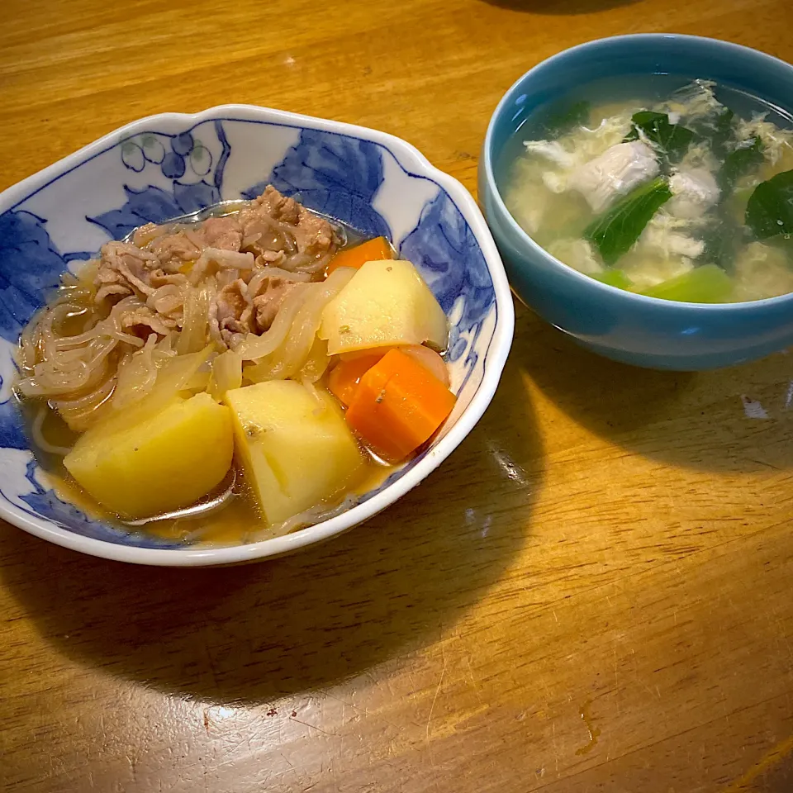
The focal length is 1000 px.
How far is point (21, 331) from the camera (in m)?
0.34
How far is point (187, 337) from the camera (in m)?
0.34
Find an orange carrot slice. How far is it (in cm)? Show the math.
Position in the image: (398, 405)
Edges: (370, 446), (425, 367)
Apparent span = sqrt((425 - 370)^2 + (446 - 367)^2) = 96 px
Actual span ≈ 2.9 cm
Distance from the camera = focal length * actual span / apparent span = 1000 * 2.9 / 96 = 30.2 cm
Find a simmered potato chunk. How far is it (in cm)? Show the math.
Position in the image: (156, 458)
Edges: (78, 482), (232, 434)
Apparent span = sqrt((232 - 78)^2 + (482 - 434)^2) = 161 px
Actual span ≈ 4.7 cm
Distance from the camera = focal length * actual span / apparent span = 1000 * 4.7 / 161 = 29.2 cm
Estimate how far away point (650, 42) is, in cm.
35.2
